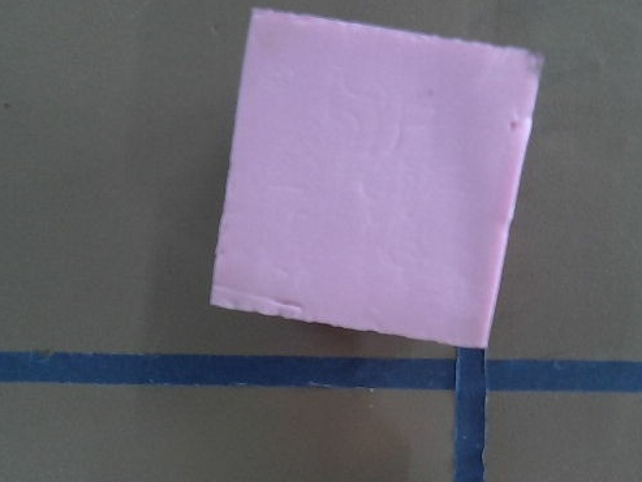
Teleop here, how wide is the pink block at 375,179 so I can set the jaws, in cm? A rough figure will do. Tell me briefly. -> 6 centimeters wide.
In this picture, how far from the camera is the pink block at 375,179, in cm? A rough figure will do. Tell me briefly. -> Maybe 13 centimeters.
